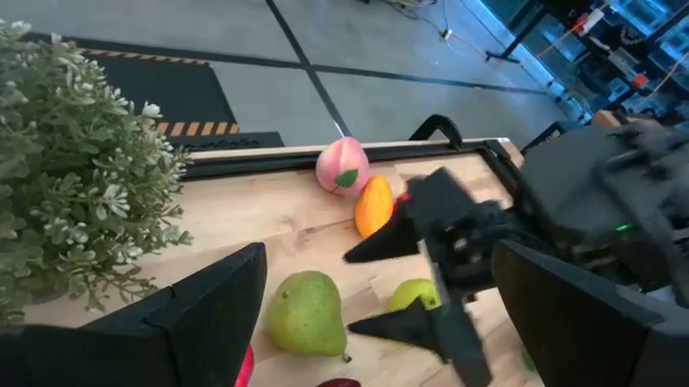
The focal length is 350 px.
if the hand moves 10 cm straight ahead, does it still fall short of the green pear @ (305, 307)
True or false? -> true
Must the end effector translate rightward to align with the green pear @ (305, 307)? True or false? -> false
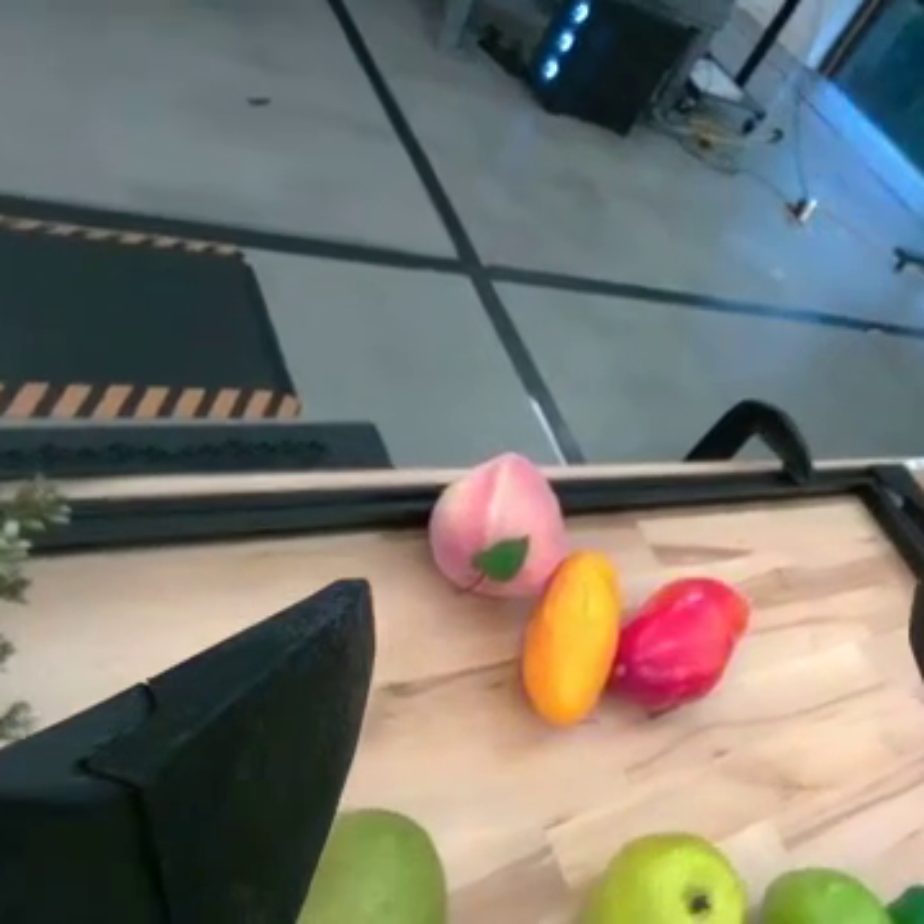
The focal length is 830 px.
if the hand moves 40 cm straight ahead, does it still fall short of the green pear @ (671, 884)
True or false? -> false
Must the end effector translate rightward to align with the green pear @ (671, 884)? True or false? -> true
